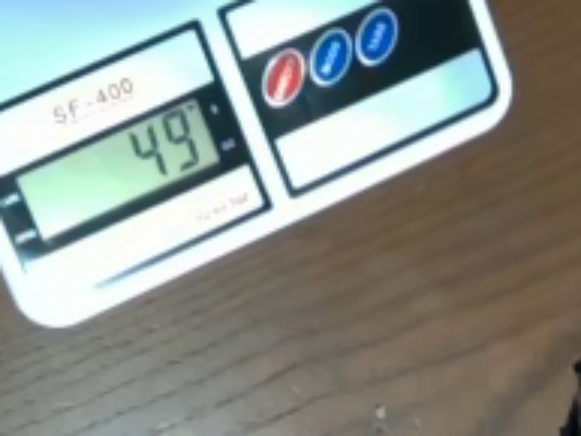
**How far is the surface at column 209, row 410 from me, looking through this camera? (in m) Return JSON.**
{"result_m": 0.286}

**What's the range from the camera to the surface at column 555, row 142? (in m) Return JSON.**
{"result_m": 0.312}

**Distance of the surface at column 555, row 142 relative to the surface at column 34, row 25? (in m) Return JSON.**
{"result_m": 0.162}

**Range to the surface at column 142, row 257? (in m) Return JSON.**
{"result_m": 0.261}

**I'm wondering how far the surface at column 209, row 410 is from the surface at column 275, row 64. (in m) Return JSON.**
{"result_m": 0.100}

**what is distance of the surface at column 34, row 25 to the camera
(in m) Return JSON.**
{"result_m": 0.240}

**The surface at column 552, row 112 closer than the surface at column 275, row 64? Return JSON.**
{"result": false}

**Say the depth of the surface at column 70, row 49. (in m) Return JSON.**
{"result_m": 0.244}

